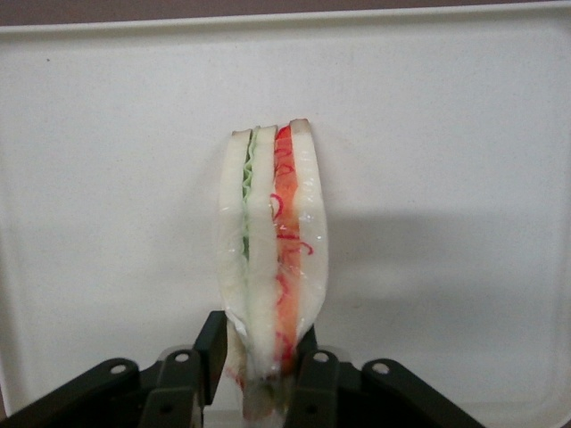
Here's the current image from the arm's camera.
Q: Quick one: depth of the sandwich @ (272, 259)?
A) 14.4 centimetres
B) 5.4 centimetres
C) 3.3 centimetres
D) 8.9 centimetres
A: A
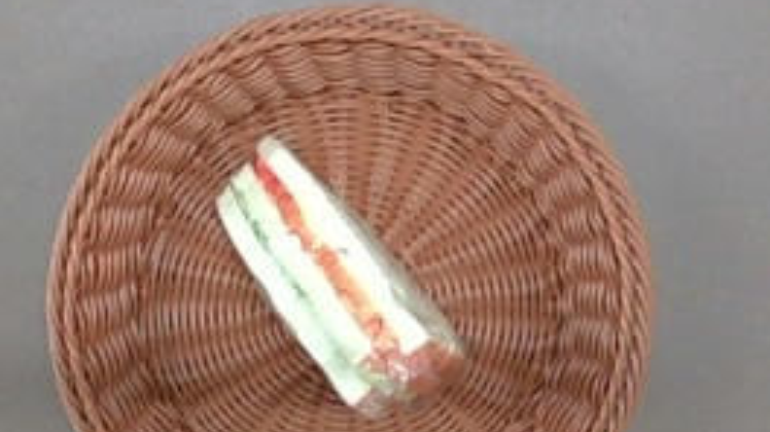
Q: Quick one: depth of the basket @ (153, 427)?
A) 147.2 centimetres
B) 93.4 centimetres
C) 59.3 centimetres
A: C
